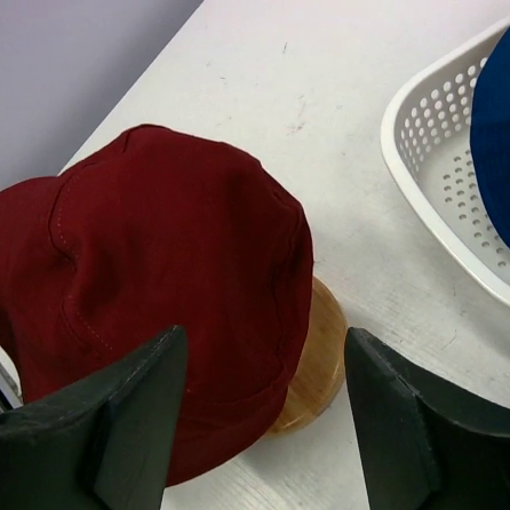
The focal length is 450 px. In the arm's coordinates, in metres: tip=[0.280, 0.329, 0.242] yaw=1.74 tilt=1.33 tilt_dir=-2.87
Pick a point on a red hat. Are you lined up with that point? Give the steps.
Red hat: at (153, 253)
Where the gripper would land, going straight down: (375, 419)
Offset right in the image ≈ -0.054 m
Offset up in the image ≈ 0.045 m
Image right, in the arm's axes = (cos(yaw), sin(yaw)) = (cos(1.74), sin(1.74)) = (-0.168, 0.986)
Image up, in the arm's axes = (-sin(yaw), cos(yaw)) = (-0.986, -0.168)
Move = offset right × image right + offset up × image up = -0.054 × (-0.168, 0.986) + 0.045 × (-0.986, -0.168) = (-0.035, -0.061) m
Goal = tip + move = (0.280, 0.329) + (-0.035, -0.061) = (0.245, 0.268) m
Length of the move = √((-0.035)² + (-0.061)²) = 0.070 m
Lined up (within 0.02 m)? 0.070 ≥ 0.02, so no
